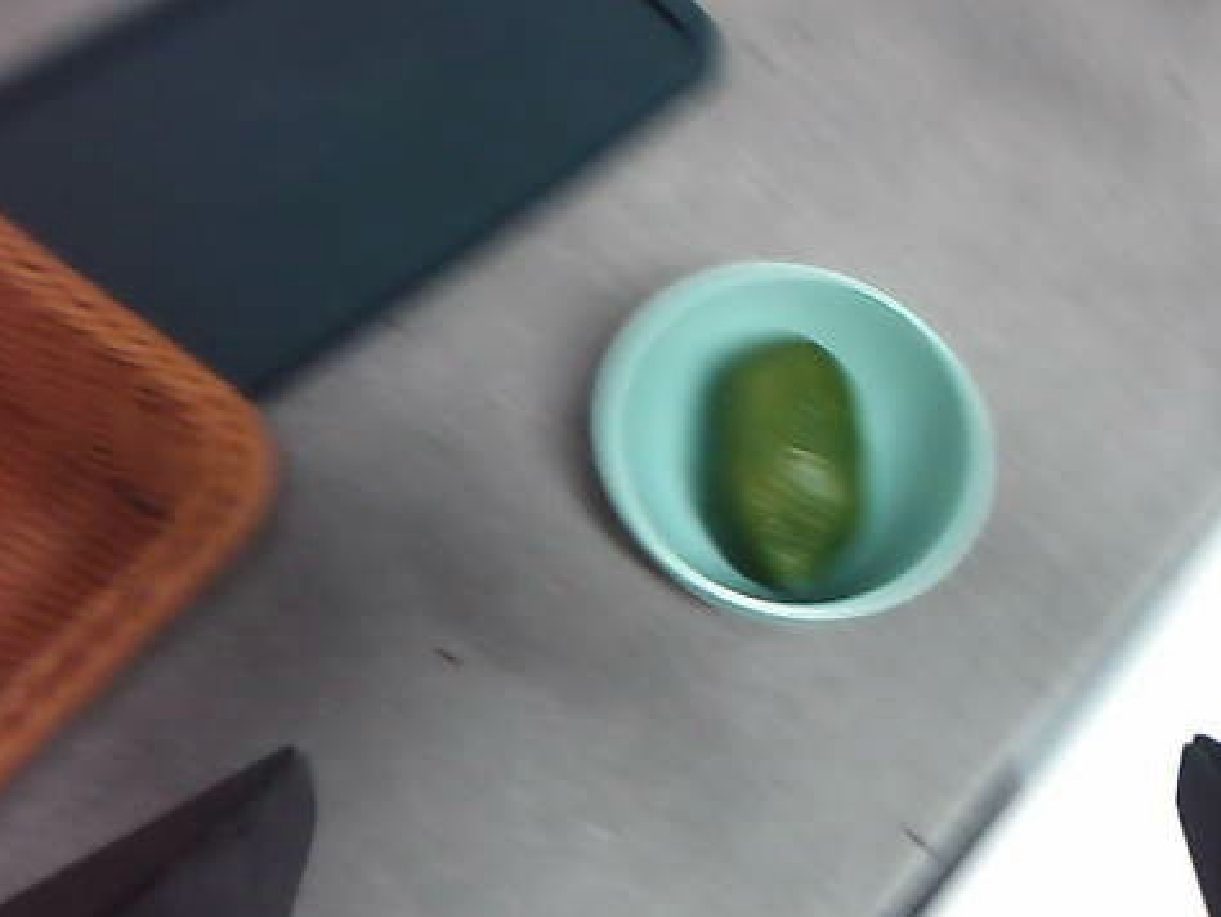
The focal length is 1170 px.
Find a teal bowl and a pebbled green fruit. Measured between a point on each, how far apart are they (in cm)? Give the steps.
Teal bowl: pixel (928, 452), depth ≈ 38.8 cm
Pebbled green fruit: pixel (786, 452), depth ≈ 37.7 cm
Offset in the image plane ≈ 4.7 cm
Depth offset = 38.8 - 37.7 = 1.1 cm
Total distance = √(offset in the image plane² + depth offset²) = √(4.7² + 1.1²) = 4.8 cm
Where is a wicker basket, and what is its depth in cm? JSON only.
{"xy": [94, 472], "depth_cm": 38.0}
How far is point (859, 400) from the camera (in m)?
0.41
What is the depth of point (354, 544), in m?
0.39
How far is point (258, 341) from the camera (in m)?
0.41
